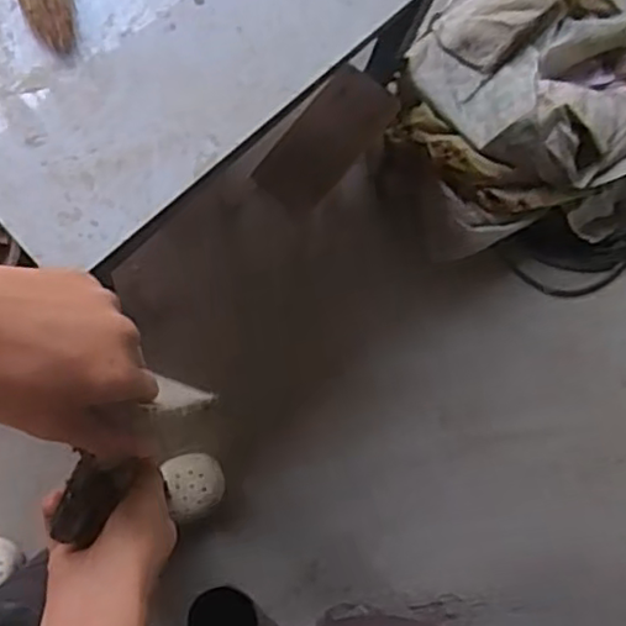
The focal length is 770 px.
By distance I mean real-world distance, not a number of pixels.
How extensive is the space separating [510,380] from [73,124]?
0.995 metres

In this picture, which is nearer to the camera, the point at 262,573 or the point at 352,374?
the point at 262,573

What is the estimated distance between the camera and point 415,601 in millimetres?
1463

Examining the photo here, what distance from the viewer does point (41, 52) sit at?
3.164 feet

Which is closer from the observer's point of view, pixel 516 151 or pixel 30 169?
pixel 30 169

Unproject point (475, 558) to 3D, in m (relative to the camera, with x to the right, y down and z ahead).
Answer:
(0.298, 0.467, 1.486)

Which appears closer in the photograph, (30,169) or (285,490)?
(30,169)

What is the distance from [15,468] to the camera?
139.1 cm

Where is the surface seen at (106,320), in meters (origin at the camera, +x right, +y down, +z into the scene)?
(-0.096, 0.004, 0.349)

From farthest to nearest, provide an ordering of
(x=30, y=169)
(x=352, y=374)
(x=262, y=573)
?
(x=352, y=374)
(x=262, y=573)
(x=30, y=169)

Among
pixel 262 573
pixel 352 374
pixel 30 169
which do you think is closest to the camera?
pixel 30 169

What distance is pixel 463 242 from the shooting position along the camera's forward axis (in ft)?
5.154

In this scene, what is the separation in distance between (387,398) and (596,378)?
424mm

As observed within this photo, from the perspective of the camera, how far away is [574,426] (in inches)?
60.25

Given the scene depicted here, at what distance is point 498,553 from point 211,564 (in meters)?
0.540

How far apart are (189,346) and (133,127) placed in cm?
70.8

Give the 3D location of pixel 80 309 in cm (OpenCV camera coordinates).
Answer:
(-10.9, -0.1, 34.8)

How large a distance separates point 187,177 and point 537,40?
0.931m

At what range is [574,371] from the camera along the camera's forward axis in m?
1.679

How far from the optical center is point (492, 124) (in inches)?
60.52

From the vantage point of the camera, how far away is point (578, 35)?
1.678 metres

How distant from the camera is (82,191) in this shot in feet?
3.076

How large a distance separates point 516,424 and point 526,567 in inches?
10.54
